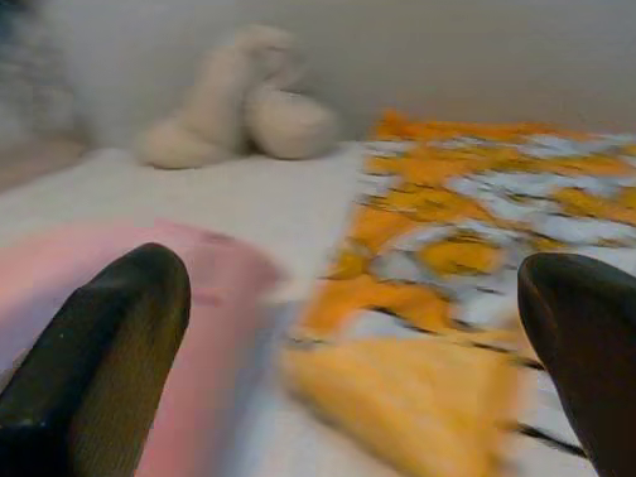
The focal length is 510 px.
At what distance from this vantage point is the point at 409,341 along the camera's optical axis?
1.311 feet

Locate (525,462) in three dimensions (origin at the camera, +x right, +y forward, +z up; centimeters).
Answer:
(10.9, 27.4, -11.8)

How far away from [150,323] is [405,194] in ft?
2.450

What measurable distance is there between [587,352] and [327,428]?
1.035ft

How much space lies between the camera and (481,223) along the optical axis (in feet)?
2.230

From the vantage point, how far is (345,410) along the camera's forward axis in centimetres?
36.1

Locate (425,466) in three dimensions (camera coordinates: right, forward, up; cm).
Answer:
(6.4, 30.8, -13.5)

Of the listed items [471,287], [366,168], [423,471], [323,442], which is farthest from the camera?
[366,168]

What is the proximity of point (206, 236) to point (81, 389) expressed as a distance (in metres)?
0.385

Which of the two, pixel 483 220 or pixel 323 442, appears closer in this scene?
pixel 323 442

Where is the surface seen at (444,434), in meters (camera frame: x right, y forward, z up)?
(0.077, 0.317, -0.120)

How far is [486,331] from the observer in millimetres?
445

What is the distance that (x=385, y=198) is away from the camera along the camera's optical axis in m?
0.803

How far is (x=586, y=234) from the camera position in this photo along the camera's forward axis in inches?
24.72

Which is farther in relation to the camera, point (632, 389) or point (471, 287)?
point (471, 287)

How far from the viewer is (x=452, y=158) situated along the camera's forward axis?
99.3 centimetres

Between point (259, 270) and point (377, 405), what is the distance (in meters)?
0.170

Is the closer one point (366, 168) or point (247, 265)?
point (247, 265)

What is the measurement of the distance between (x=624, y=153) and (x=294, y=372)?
0.858 meters

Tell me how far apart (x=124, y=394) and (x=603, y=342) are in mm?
70

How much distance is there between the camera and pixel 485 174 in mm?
888

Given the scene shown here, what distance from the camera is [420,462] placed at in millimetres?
312

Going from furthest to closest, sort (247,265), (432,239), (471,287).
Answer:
(432,239) > (471,287) > (247,265)
